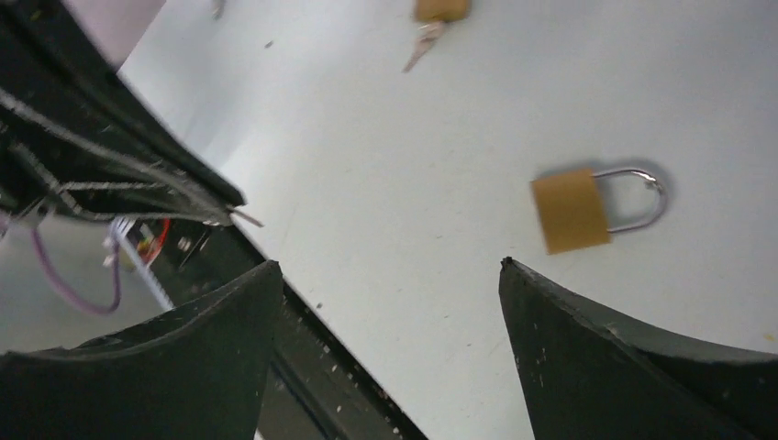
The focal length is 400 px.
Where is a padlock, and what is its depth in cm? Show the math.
Position in the image: (568, 201)
Edge pixels: (539, 217), (666, 191)
Size in pixels = √((666 − 539)² + (217 − 191)²) = 130 px
True size ≈ 10.2 cm
Distance from the camera = focal length × true size / size in pixels = 400 × 10.2 / 130 = 31.4 cm
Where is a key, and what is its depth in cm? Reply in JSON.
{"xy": [433, 29], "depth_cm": 41.6}
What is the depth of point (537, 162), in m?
0.360
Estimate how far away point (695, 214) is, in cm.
30.9
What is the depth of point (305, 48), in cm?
48.0
